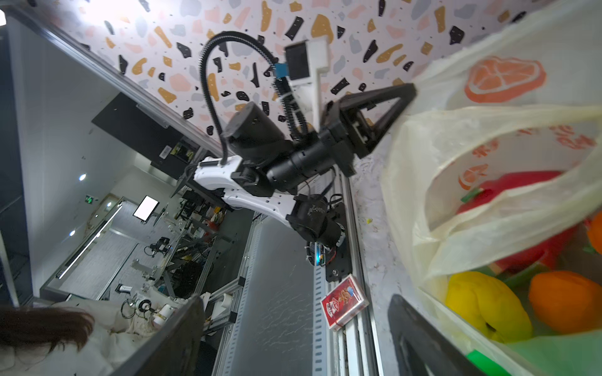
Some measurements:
Operator: In a straight line, how far is the orange at 500,79 from the fingertips, in cm? Leave out the unit.
Robot: 22.0
